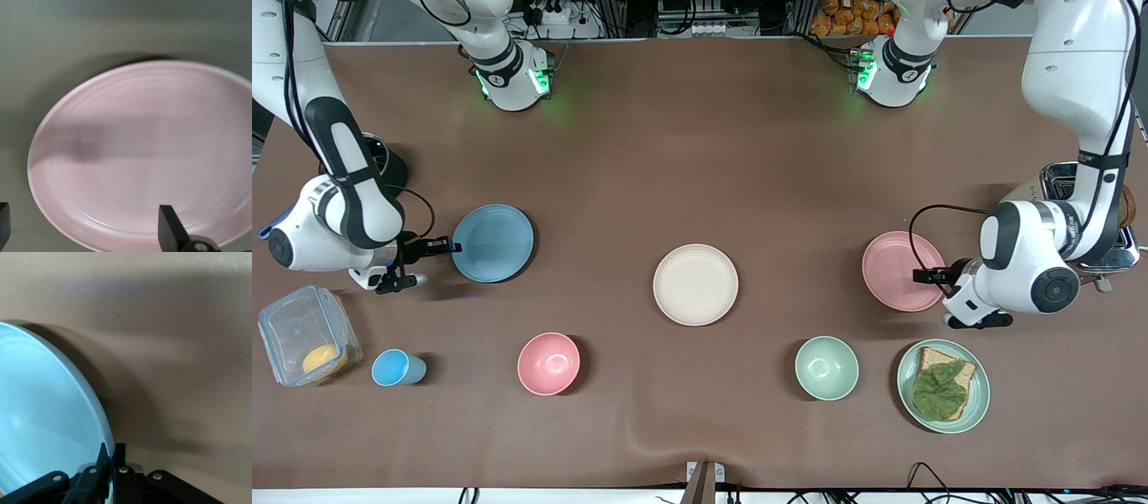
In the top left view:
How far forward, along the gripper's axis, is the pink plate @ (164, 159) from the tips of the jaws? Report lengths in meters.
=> approx. 0.050 meters
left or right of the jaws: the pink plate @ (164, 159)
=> right
